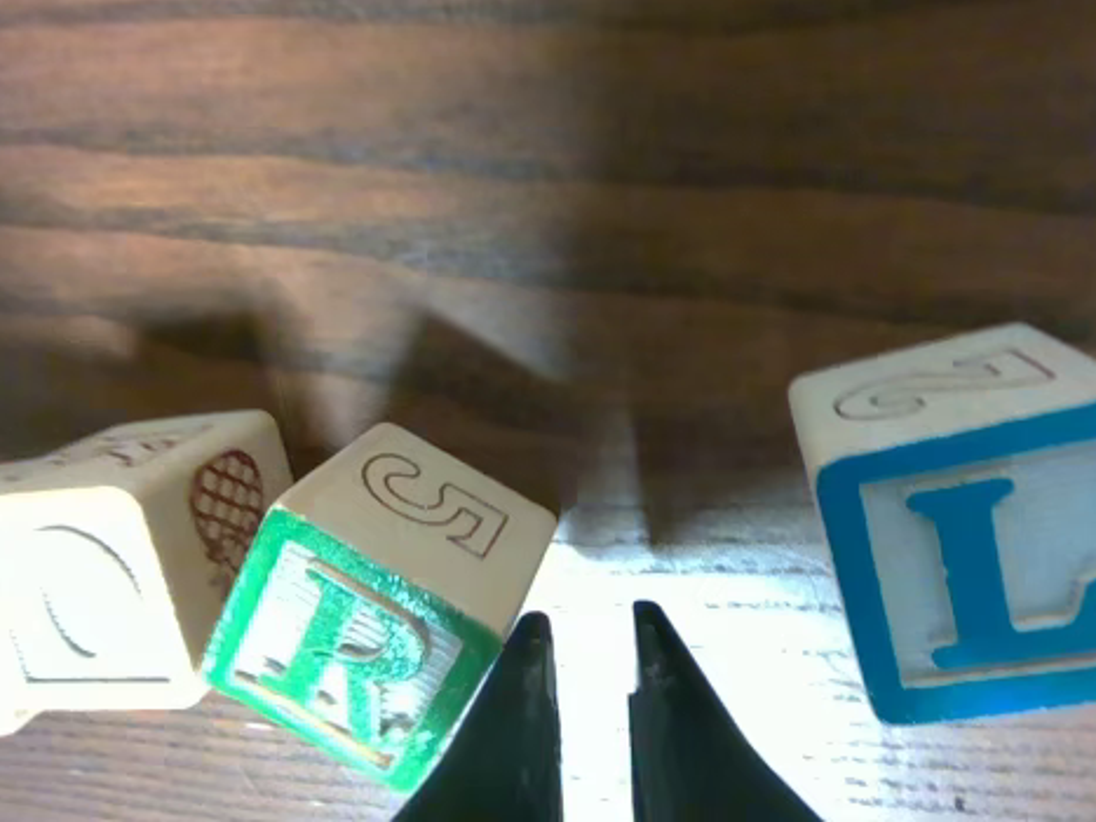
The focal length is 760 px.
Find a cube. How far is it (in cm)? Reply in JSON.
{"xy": [991, 449], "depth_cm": 6.8}
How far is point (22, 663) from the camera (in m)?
0.096
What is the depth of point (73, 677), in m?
0.096
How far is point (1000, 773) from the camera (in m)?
0.109
